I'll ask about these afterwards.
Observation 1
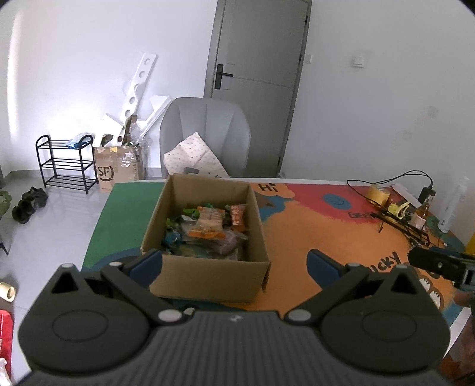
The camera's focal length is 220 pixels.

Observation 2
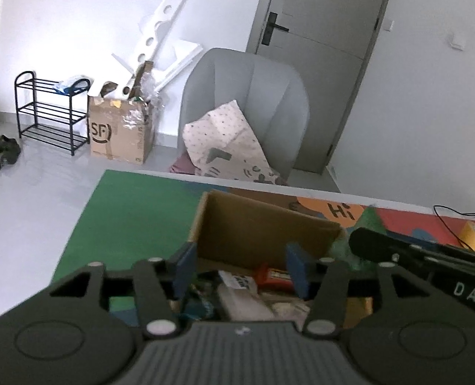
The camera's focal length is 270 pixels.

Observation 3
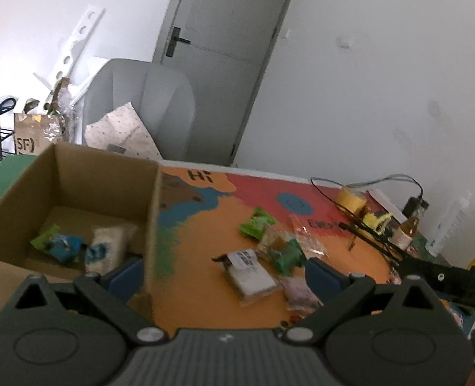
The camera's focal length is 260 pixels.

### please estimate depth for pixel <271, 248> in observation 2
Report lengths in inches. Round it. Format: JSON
{"result_in": 12}

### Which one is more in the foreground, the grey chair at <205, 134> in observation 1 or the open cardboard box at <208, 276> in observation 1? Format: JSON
{"result": "open cardboard box"}

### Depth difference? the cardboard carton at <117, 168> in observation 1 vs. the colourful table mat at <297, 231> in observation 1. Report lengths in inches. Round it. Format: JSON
{"result_in": 46}

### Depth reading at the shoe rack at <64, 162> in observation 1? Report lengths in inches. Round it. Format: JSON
{"result_in": 68}

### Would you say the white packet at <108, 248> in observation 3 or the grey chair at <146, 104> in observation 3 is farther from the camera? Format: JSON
{"result": "grey chair"}

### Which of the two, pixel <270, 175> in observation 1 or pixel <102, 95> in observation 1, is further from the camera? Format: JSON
{"result": "pixel <270, 175> in observation 1"}

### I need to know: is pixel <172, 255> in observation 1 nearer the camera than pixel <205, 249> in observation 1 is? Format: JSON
{"result": true}

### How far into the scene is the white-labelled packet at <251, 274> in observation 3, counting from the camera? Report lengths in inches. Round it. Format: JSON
{"result_in": 12}

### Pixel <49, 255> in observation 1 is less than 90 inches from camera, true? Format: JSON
{"result": true}

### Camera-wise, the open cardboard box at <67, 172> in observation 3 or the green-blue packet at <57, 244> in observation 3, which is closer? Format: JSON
{"result": "green-blue packet"}

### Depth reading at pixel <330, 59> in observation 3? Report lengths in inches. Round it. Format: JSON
{"result_in": 50}

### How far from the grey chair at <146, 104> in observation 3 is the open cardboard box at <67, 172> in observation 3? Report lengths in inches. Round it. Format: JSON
{"result_in": 32}

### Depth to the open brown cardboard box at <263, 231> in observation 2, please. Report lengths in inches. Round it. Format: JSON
{"result_in": 12}

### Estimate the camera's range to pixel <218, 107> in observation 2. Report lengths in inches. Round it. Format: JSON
{"result_in": 38}

